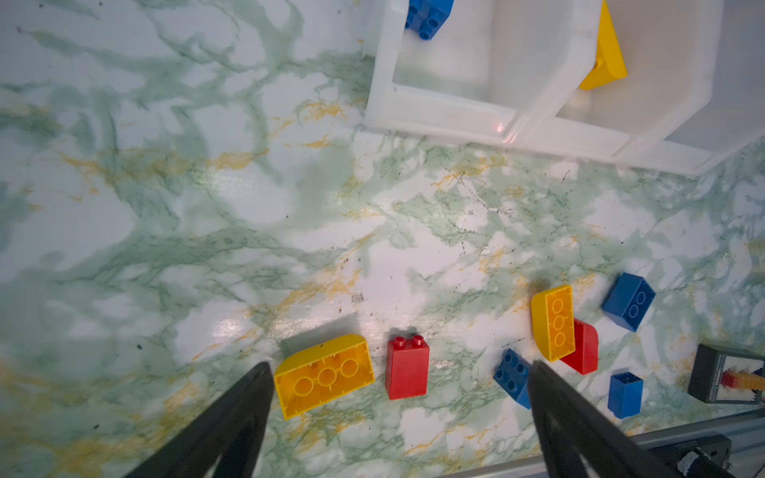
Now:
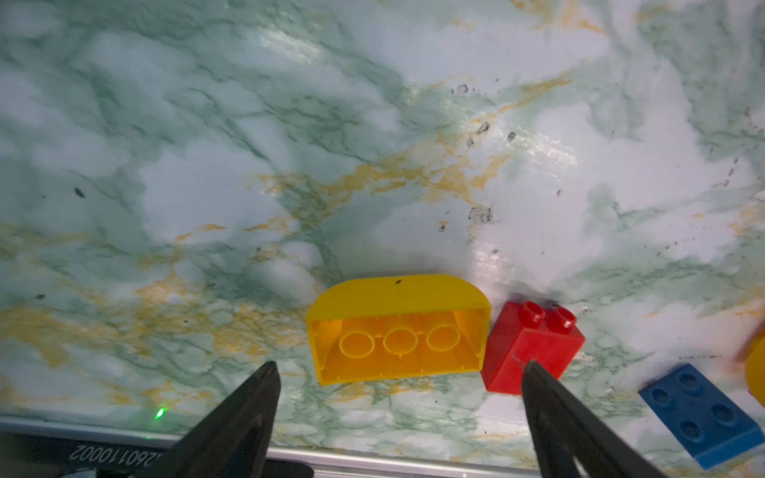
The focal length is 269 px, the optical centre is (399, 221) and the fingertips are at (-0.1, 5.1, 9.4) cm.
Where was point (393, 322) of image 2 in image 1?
[320, 365]
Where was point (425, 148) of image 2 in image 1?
[321, 275]
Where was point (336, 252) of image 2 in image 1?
[285, 340]
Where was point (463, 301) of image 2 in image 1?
[354, 342]
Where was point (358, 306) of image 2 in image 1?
[300, 362]
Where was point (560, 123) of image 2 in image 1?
[378, 249]
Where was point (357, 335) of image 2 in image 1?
[302, 380]
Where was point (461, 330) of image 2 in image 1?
[358, 360]
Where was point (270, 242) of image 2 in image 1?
[248, 345]
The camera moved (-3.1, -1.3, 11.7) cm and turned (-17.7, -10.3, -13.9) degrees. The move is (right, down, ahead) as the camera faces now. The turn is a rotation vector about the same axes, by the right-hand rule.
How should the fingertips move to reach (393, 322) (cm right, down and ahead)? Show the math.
In image 1: (320, 365)
Lens distortion: small, but non-square pixels can throw off triangulation
Depth ≈ 9.8 cm
Right of the camera ≈ -0.2 cm
Down from the camera ≈ 3.5 cm
From the fingertips = (right, down, depth) - fingertips = (-0.2, 3.5, 9.8) - (-0.1, 5.1, 9.4) = (-0.1, -1.6, 0.4) cm
Between the fingers? maybe
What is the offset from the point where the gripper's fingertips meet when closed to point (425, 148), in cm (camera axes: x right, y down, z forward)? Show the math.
In image 1: (321, 275)
Lens distortion: small
Corrected for the turn = (321, 275) rotated by (17.7, 10.3, 13.9) degrees = (371, 177)
Disparity in x = 371 - 425 = -54 px
Pixels from centre = 371 - 399 = -28 px
Depth = (focal length × move right - pixels from centre × move ahead) / disparity = (269 × (-3.1) - (-28) × 11.7) / (-54) = (-833.9 - (-327.6)) / (-54) = -506.3 / (-54) = 9.4 cm
Right of the camera = (x - centre x) × depth / focal length = (425 - 399) × 9.4 / 269 = 0.9 cm
Down from the camera = (y - centre y) × depth / focal length = (148 - 221) × 9.4 / 269 = -2.6 cm
From the fingertips = (right, down, depth) - fingertips = (0.9, -2.6, 9.4) - (-0.1, 5.1, 9.4) = (1.0, -7.7, 0.0) cm
Between the fingers? no
